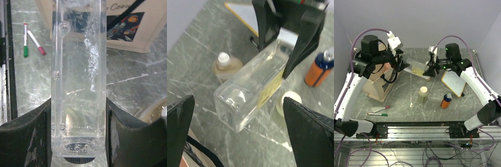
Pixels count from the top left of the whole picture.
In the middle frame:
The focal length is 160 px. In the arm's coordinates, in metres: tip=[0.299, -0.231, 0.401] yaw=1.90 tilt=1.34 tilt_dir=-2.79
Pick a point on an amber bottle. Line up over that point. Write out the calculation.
Amber bottle: pixel (226, 65)
Where the gripper would land: (257, 142)
Gap right in the picture ≈ -0.070 m
Gap up in the picture ≈ 0.182 m
Picture right, in the arm's axes = (cos(yaw), sin(yaw)) = (cos(1.90), sin(1.90)) = (-0.323, 0.946)
Picture up, in the arm's axes = (-sin(yaw), cos(yaw)) = (-0.946, -0.323)
Move = gap right × picture right + gap up × picture up = -0.070 × (-0.323, 0.946) + 0.182 × (-0.946, -0.323) = (-0.150, -0.125) m
Target = tip + move = (0.299, -0.231) + (-0.150, -0.125) = (0.149, -0.356) m
Length of the move = √((-0.150)² + (-0.125)²) = 0.195 m
Lined up to begin with (within 0.02 m)? 0.195 ≥ 0.02, so no
